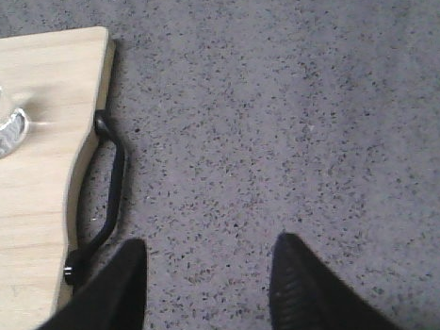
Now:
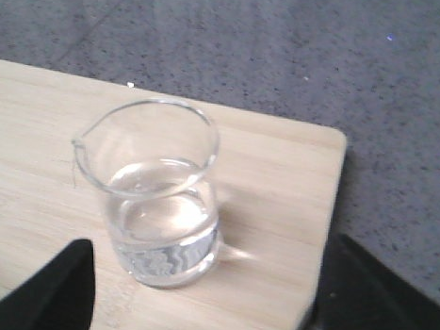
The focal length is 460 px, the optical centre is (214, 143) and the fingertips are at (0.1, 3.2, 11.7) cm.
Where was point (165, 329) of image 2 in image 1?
[2, 178]
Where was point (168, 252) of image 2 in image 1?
out of view
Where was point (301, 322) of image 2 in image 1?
[83, 145]
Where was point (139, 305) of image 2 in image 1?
out of view
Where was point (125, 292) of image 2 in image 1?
out of view
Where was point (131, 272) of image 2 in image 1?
out of view
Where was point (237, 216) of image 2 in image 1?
[39, 103]
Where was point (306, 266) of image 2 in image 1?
[84, 115]
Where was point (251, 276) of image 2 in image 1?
[51, 133]
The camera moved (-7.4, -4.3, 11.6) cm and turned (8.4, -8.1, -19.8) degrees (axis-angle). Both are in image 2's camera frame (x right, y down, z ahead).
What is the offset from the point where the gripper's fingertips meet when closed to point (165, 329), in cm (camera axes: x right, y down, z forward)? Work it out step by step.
In image 1: (2, 178)
Lens distortion: small
Without the rotation = (2, 178) rotated by (-8.4, 8.1, 19.8) degrees = (63, 181)
Parallax in y = 181 − 329 = -148 px
Pixels from centre = 181 − 143 = 38 px
Depth = (focal length × move down − pixels from centre × move ahead) ÷ parallax = (460 × (-4.3) − 38 × 11.6) ÷ (-148) = (-1978 − 440.8) ÷ (-148) = -2418.8 ÷ (-148) = 16.3 cm
Right of the camera = (x − centre x) × depth ÷ focal length = (165 − 214) × 16.3 ÷ 460 = -1.7 cm
Down from the camera = (y − centre y) × depth ÷ focal length = (329 − 143) × 16.3 ÷ 460 = 6.6 cm
From the fingertips = (right, down, depth) − fingertips = (-1.7, 6.6, 16.3) − (0.1, 3.2, 11.7) = (-1.8, 3.4, 4.6) cm
Between the fingers? no
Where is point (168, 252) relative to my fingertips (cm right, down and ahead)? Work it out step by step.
In image 1: out of view, so can't triangulate
Depth by eye ≈ 16.3 cm
Right of the camera = (x − centre x) × depth ÷ focal length = (168 − 214) × 16.3 ÷ 460 = -1.6 cm
Down from the camera = (y − centre y) × depth ÷ focal length = (252 − 143) × 16.3 ÷ 460 = 3.9 cm
From the fingertips = (right, down, depth) − fingertips = (-1.6, 3.9, 16.3) − (0.1, 3.2, 11.7) = (-1.7, 0.7, 4.6) cm
Between the fingers? no
